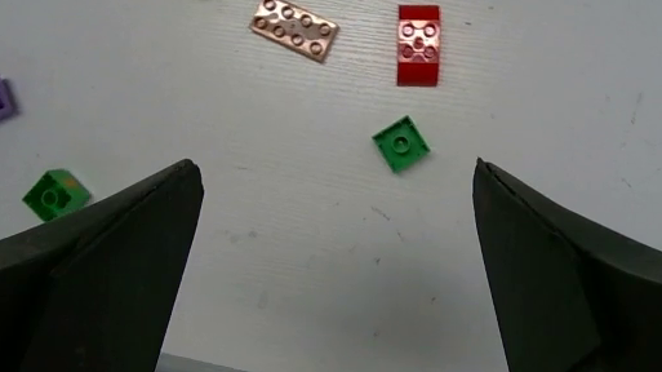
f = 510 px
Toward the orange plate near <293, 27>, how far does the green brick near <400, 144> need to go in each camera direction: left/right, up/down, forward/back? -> left: 3.2in; up: 3.5in; forward: 0.6in
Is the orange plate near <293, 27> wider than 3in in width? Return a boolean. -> false
